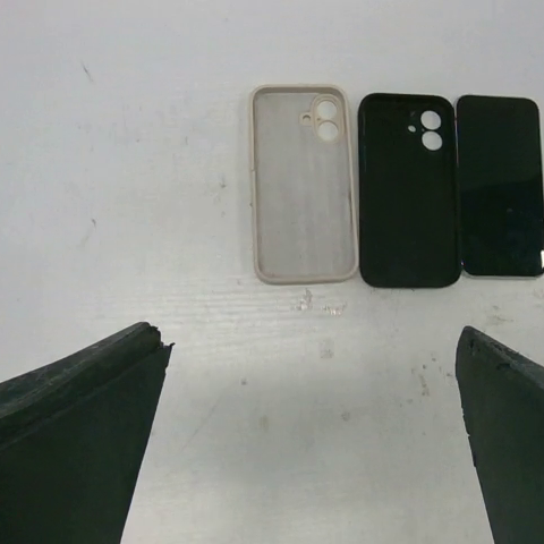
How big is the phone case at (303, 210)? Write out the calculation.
Actual size ≈ 15.5 cm
Edge pixels: (300, 85), (306, 282)
Size in pixels = √((306 - 300)² + (282 - 85)²) = 197 px
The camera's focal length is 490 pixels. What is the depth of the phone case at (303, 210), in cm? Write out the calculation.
Depth = focal length · actual size / size in pixels = 490 · 15.5 / 197 = 38.6 cm
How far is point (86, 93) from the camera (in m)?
0.366
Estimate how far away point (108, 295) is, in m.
0.347
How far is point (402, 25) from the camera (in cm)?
40.1
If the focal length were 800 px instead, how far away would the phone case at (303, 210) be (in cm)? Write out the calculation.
Depth = focal length · actual size / size in pixels = 800 · 15.5 / 197 = 62.9 cm
